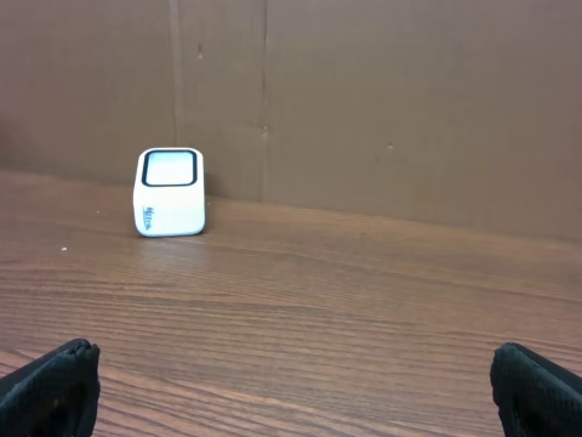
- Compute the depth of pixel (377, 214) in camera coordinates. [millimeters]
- 630 mm
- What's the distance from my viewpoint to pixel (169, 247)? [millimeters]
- 513 mm
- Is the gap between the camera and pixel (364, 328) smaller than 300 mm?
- Nope
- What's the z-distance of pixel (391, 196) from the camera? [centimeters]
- 61.3 cm
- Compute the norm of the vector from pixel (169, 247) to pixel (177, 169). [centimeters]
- 11.3 cm
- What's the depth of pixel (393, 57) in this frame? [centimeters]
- 53.3 cm
